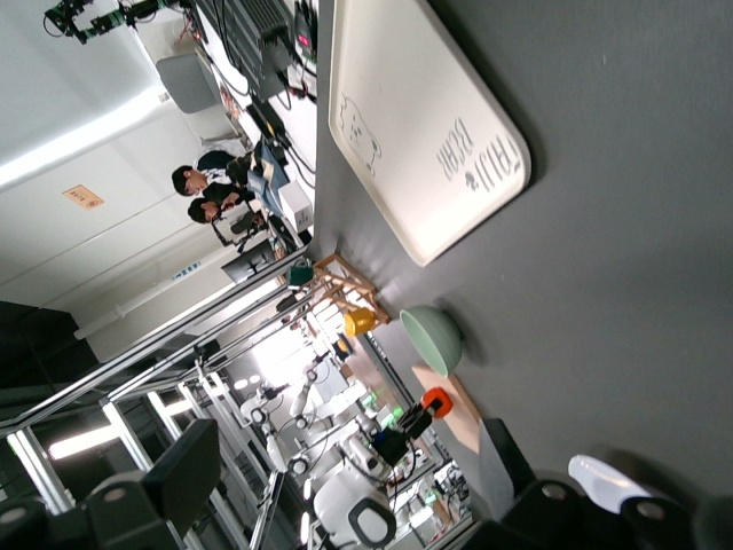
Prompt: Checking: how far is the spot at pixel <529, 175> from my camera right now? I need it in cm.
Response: 35.1 cm

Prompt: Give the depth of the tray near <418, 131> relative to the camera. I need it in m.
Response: 0.464 m

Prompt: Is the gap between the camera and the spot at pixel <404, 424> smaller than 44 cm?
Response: no

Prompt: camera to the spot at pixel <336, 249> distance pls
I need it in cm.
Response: 131.9 cm

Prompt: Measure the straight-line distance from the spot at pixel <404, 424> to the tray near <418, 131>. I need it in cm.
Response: 78.0 cm

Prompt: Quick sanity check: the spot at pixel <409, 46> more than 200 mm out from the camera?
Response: yes

